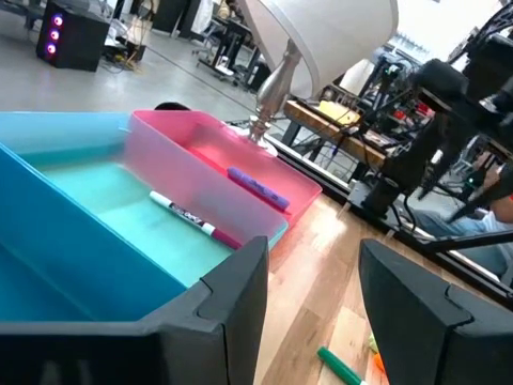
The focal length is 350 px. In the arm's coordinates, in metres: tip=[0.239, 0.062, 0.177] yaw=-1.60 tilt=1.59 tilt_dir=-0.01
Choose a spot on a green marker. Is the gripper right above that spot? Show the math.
Green marker: pixel (327, 357)
Where the gripper would land: below the image
Gap right in the image ≈ 0.114 m
Gap up in the image ≈ 0.163 m
Image right, in the arm's axes = (cos(yaw), sin(yaw)) = (cos(-1.60), sin(-1.60)) = (-0.029, -1.000)
Image up, in the arm's axes = (-sin(yaw), cos(yaw)) = (1.000, -0.029)
Move = gap right × image right + gap up × image up = 0.114 × (-0.029, -1.000) + 0.163 × (1.000, -0.029) = (0.160, -0.119) m
Target = tip + move = (0.239, 0.062) + (0.160, -0.119) = (0.399, -0.057) m
Distance to move = √(0.160² + (-0.119)²) = 0.199 m
Lined up (within 0.02 m)? 0.199 ≥ 0.02, so no
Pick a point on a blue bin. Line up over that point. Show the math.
Blue bin: pixel (41, 265)
Where the gripper would land: below the image
Gap right in the image ≈ -0.139 m
Gap up in the image ≈ 0.130 m
Image right, in the arm's axes = (cos(yaw), sin(yaw)) = (cos(-1.60), sin(-1.60)) = (-0.029, -1.000)
Image up, in the arm's axes = (-sin(yaw), cos(yaw)) = (1.000, -0.029)
Move = gap right × image right + gap up × image up = -0.139 × (-0.029, -1.000) + 0.130 × (1.000, -0.029) = (0.134, 0.135) m
Target = tip + move = (0.239, 0.062) + (0.134, 0.135) = (0.373, 0.197) m
Distance to move = √(0.134² + 0.135²) = 0.190 m
Already lined up (within 0.02 m)? 0.190 ≥ 0.02, so no
